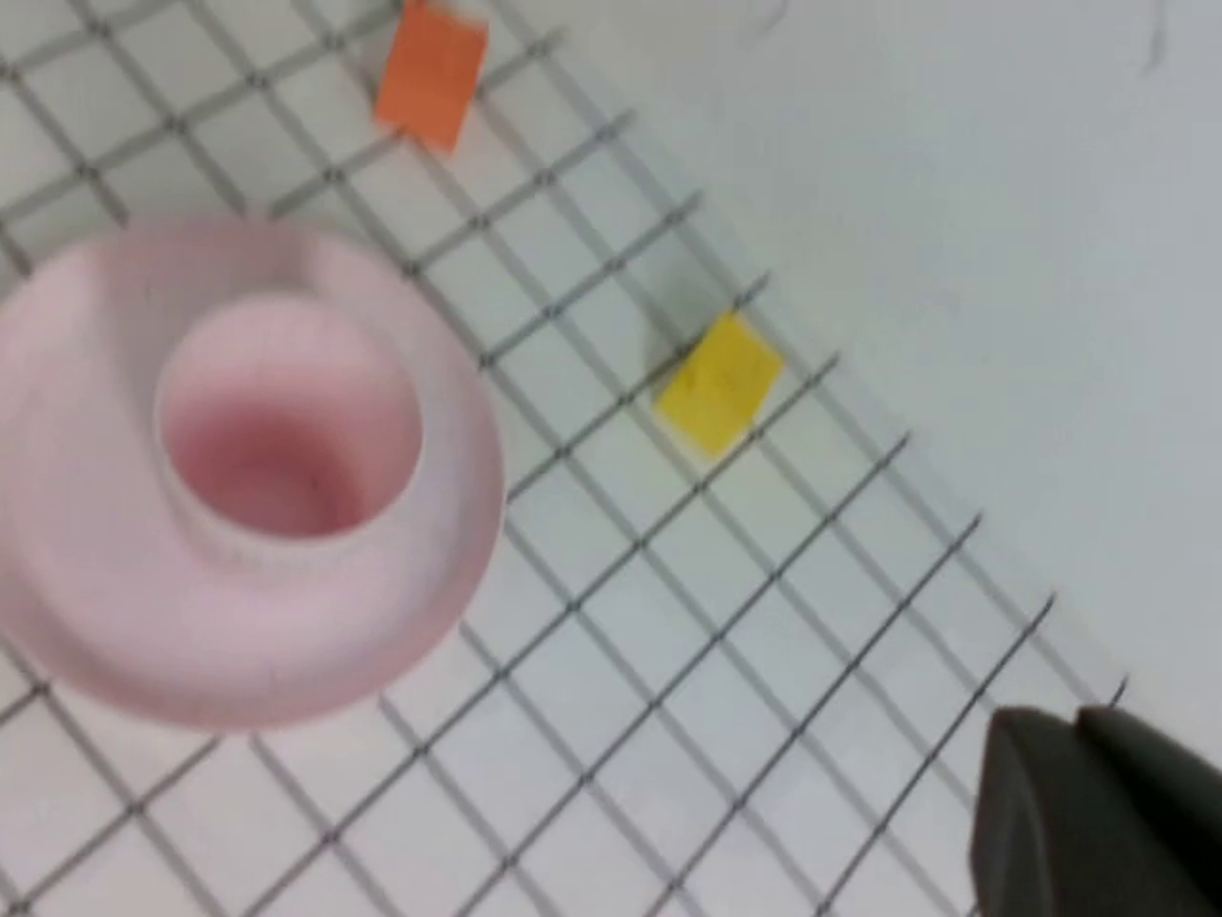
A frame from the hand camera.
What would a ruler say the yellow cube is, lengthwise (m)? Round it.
0.05 m
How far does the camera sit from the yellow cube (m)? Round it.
0.48 m
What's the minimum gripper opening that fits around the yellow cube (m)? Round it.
0.04 m
